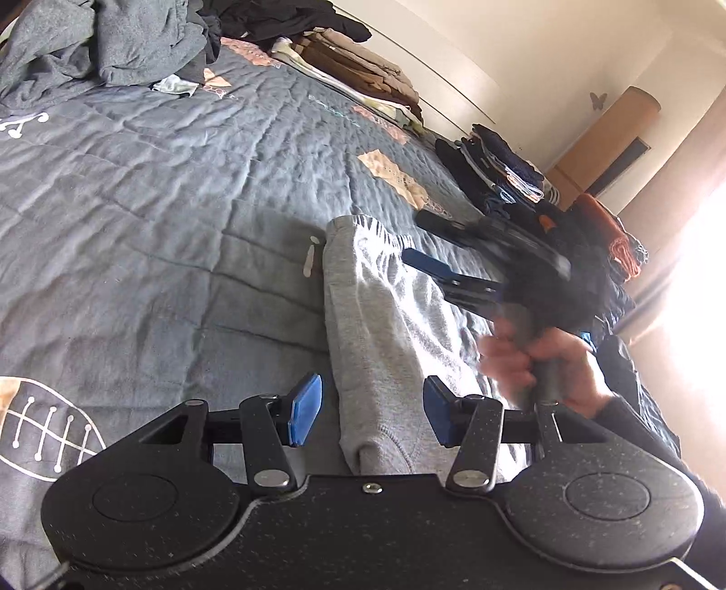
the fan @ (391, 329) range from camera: No fan in this image.
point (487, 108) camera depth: 161.6 cm.
